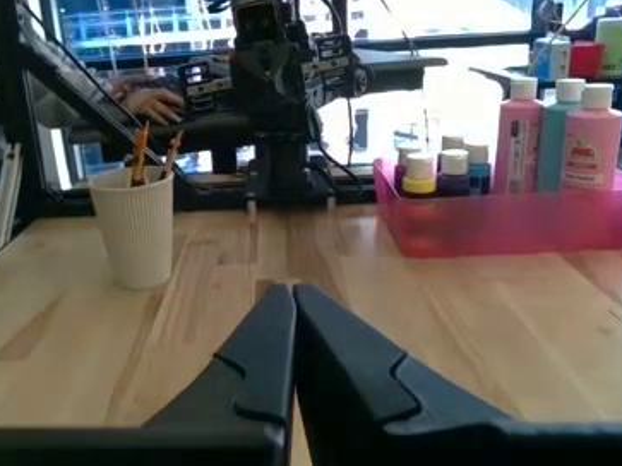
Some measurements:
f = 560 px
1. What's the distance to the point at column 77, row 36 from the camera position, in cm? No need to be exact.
342 centimetres
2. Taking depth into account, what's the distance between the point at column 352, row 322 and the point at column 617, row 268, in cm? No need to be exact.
56 centimetres
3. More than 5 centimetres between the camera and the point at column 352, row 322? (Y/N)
Y
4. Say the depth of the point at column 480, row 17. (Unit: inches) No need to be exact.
144 inches
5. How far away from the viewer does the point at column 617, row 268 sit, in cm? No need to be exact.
57 centimetres
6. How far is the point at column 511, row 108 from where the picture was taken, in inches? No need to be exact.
26 inches
